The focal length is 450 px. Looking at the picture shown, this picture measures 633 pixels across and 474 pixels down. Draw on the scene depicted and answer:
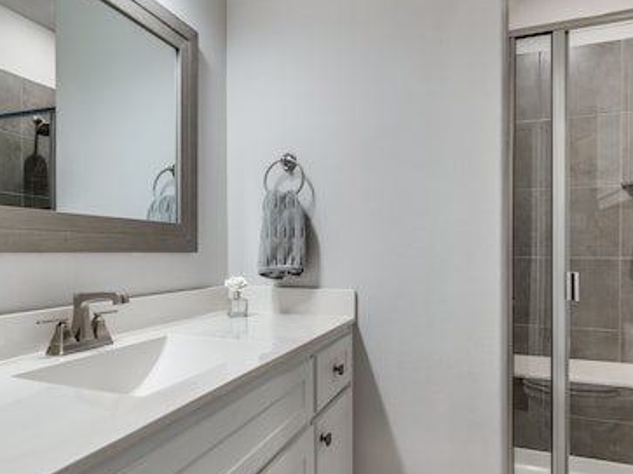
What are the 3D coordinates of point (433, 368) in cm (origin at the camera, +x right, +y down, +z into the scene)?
(38, 44, 148)

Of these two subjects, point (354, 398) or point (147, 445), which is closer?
point (147, 445)

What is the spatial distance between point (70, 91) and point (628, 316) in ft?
6.89

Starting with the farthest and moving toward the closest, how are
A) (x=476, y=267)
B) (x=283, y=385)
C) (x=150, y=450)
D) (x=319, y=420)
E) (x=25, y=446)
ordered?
1. (x=476, y=267)
2. (x=319, y=420)
3. (x=283, y=385)
4. (x=150, y=450)
5. (x=25, y=446)

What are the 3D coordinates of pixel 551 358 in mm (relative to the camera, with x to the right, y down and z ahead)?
(812, 423, 1567)

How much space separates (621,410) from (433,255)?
1093 mm

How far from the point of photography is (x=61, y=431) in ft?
1.83

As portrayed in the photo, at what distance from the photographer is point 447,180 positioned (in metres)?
1.48

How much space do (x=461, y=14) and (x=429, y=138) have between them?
0.40m

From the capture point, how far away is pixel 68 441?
20.7 inches

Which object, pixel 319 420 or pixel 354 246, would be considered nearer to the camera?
pixel 319 420

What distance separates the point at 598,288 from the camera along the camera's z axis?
171cm

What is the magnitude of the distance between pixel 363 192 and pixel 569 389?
0.99 meters

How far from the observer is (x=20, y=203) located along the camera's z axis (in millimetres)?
986

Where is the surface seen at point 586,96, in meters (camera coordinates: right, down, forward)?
(0.96, -0.50, 1.66)

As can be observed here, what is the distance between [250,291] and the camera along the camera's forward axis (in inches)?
66.3

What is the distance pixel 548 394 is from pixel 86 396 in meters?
1.49

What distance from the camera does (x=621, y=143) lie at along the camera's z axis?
5.69ft

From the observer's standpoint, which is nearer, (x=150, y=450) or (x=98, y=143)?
(x=150, y=450)

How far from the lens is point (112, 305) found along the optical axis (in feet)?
3.89

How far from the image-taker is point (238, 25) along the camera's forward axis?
5.82ft

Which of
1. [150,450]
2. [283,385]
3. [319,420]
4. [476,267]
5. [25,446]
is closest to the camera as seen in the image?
[25,446]

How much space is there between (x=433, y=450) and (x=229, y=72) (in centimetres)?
157
